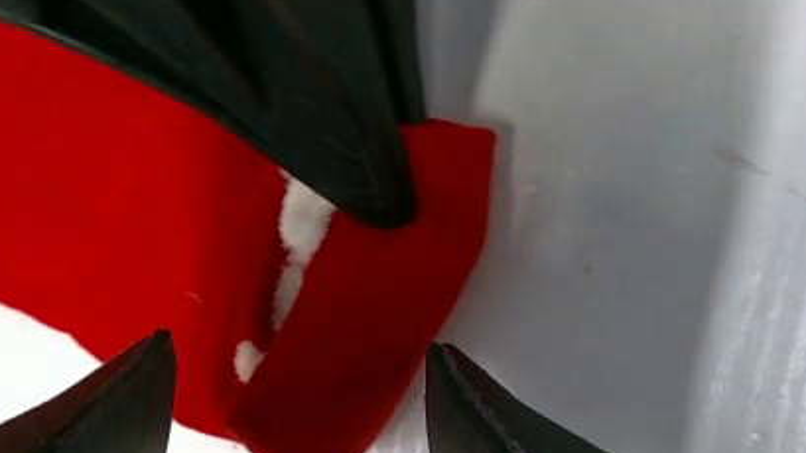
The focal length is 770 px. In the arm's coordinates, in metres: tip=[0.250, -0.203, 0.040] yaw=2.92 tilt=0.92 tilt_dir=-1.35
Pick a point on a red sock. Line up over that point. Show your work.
Red sock: at (4, 160)
Going straight down, the gripper lands at: (337, 344)
Offset right in the image: about -0.114 m
Offset up in the image: about 0.041 m
Image right, in the arm's axes = (cos(yaw), sin(yaw)) = (cos(2.92), sin(2.92)) = (-0.976, 0.220)
Image up, in the arm's axes = (-sin(yaw), cos(yaw)) = (-0.220, -0.976)
Move = offset right * image right + offset up * image up = -0.114 * (-0.976, 0.220) + 0.041 * (-0.220, -0.976) = (0.102, -0.065) m
New position = tip + move = (0.250, -0.203) + (0.102, -0.065) = (0.352, -0.268) m
Distance to move = sqrt(0.102^2 + (-0.065)^2) = 0.121 m
Lined up already (within 0.02 m)? 0.121 >= 0.02, so no
